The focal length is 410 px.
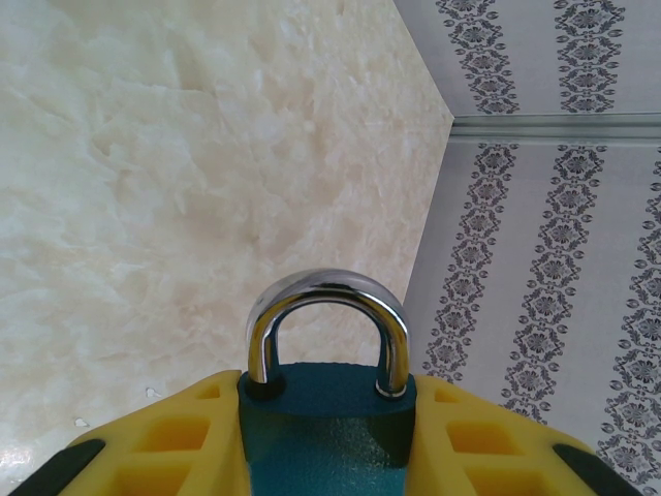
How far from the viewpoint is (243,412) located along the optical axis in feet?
0.261

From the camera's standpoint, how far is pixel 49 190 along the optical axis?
23.5cm

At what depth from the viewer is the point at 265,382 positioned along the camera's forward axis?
0.080m

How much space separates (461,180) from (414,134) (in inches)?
7.85

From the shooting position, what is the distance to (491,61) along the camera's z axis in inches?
23.56

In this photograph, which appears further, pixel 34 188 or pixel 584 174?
pixel 584 174

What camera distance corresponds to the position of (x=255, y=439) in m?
0.078

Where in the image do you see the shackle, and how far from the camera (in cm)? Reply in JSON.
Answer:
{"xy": [325, 295], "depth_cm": 7.5}

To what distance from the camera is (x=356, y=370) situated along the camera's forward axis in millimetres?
89

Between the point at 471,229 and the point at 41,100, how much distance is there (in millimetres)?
663

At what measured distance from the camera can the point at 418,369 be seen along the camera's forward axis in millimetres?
716

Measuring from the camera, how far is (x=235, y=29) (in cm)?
32.2

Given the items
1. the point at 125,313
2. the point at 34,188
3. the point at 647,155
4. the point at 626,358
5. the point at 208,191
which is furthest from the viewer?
the point at 647,155

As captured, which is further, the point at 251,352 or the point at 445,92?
the point at 445,92

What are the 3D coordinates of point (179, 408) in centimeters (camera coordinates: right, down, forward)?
(-2.7, 2.9, 7.5)

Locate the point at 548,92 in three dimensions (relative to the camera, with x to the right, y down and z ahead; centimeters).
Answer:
(35.1, -24.8, 62.7)

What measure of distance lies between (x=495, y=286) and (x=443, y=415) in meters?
0.671

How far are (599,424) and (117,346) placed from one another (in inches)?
24.76
